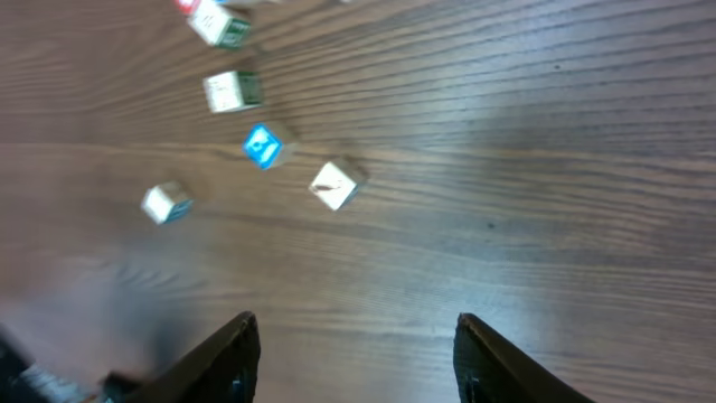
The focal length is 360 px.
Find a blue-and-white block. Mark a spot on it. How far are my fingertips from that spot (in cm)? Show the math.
Where the fingertips would meet: at (354, 333), depth ≈ 9.5 cm
Blue-and-white block: at (270, 144), depth ≈ 30.8 cm
Ahead = object depth - fingertip depth = 30.8 - 9.5 = 21.3 cm
Right of the fingertips ≈ -7.2 cm
Down from the fingertips ≈ -8.1 cm
Straight-line distance = √(ahead² + right² + down²) = √(21.3² + (-7.2)² + (-8.1)²) = 23.9 cm
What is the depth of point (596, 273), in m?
0.27
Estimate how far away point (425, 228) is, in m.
0.31
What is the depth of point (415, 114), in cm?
28.5
